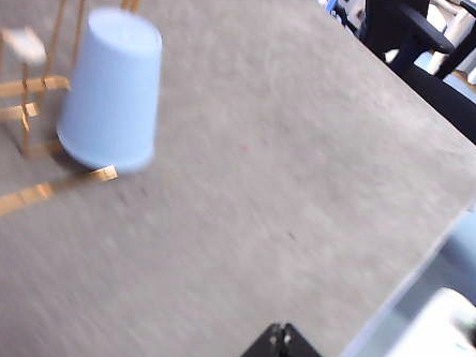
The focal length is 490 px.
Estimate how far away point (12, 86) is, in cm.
49.6
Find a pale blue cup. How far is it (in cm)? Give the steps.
Position in the image: (106, 122)
Edge pixels: (102, 167), (117, 9)
Apparent span = sqrt((117 - 102)^2 + (167 - 9)^2) = 159 px
True span: about 13.1 cm
Distance from the camera = focal length * true span / apparent span = 490 * 13.1 / 159 = 40.4 cm
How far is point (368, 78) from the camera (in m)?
0.86
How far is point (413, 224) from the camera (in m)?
0.66
